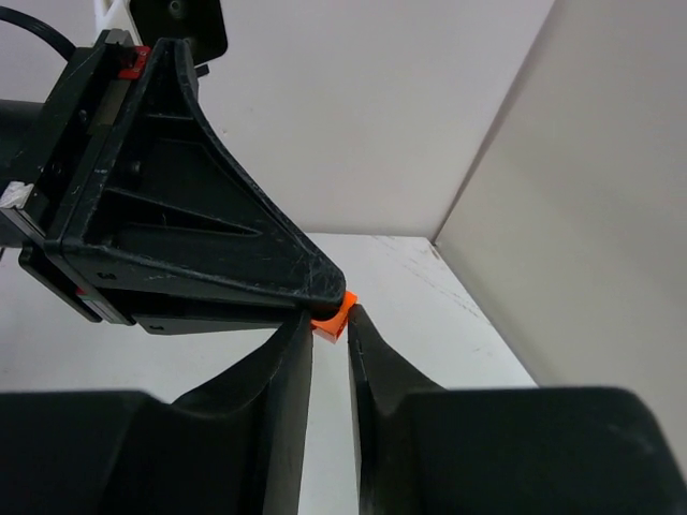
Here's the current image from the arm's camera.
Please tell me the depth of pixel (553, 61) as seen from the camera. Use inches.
25.6
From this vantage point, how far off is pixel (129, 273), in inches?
5.0
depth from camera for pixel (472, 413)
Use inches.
1.3
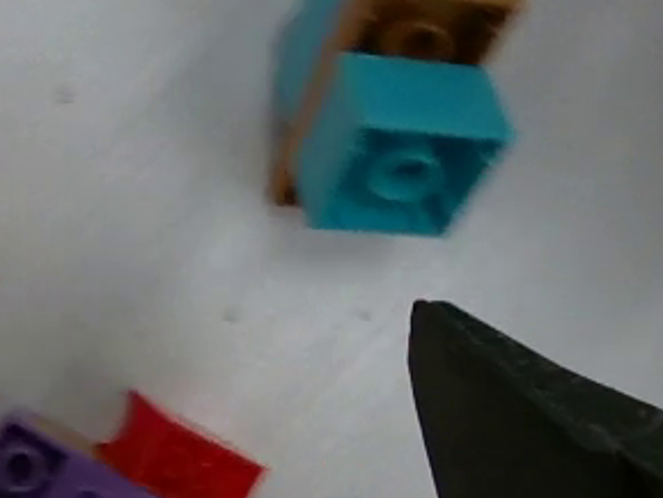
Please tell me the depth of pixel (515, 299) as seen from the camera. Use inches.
9.3
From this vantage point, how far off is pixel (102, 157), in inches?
7.8
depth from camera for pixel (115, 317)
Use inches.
7.9
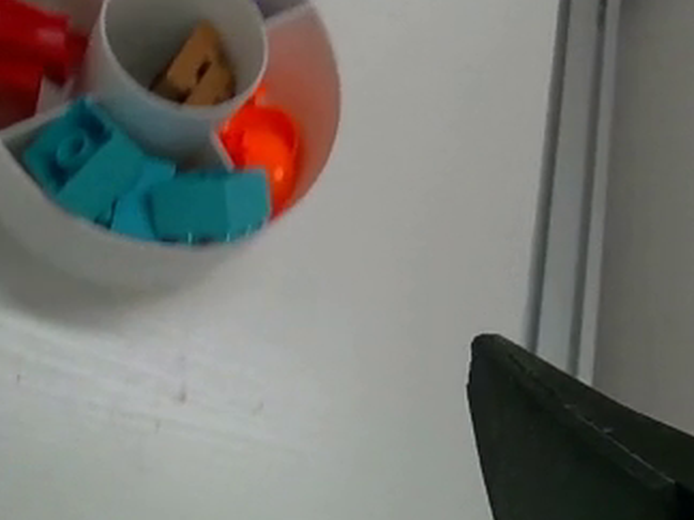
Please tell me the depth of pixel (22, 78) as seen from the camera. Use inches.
11.6
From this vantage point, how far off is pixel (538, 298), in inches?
19.9
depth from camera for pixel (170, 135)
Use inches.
12.0
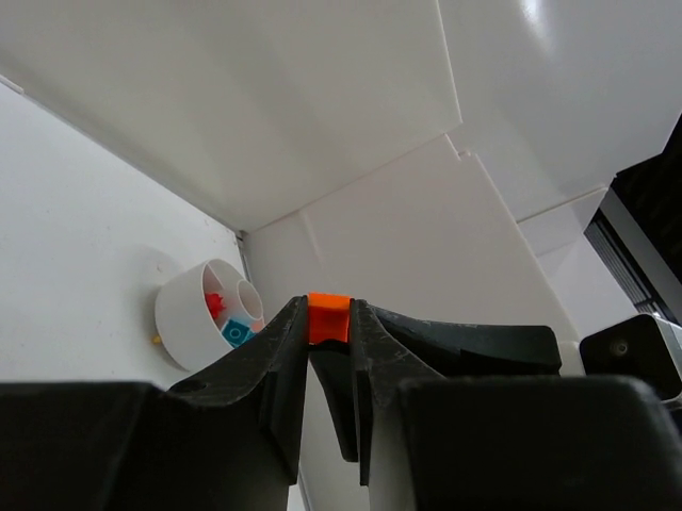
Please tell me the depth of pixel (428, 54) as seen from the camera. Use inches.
28.0
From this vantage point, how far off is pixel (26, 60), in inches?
20.0
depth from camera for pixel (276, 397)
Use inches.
3.2
